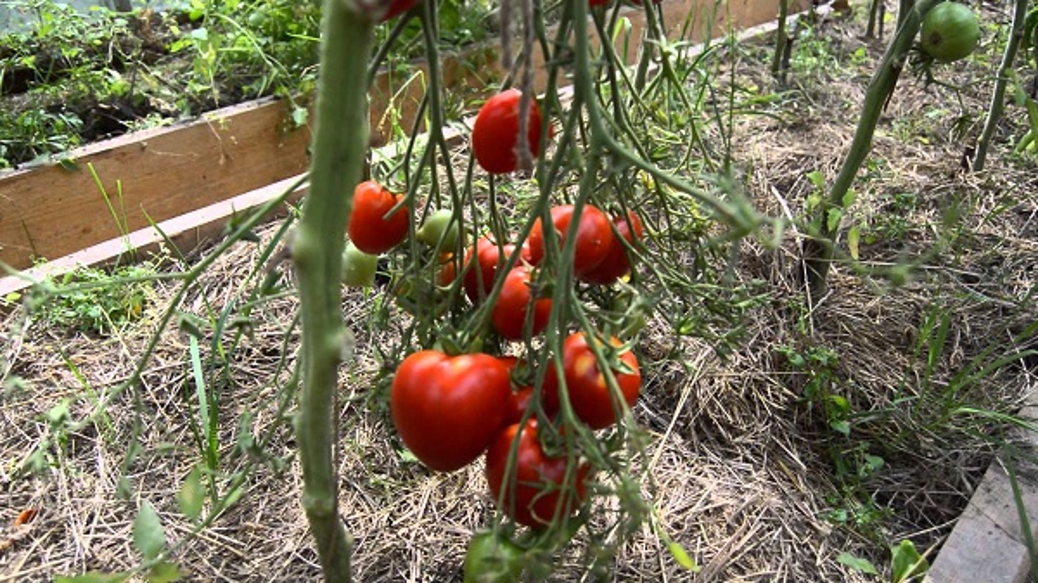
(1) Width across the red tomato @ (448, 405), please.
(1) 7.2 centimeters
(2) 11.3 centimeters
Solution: 1
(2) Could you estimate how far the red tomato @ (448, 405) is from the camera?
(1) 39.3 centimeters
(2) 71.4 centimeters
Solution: 2
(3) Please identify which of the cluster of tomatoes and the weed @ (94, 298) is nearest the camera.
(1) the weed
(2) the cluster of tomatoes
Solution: 2
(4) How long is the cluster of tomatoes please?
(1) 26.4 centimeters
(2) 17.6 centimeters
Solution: 1
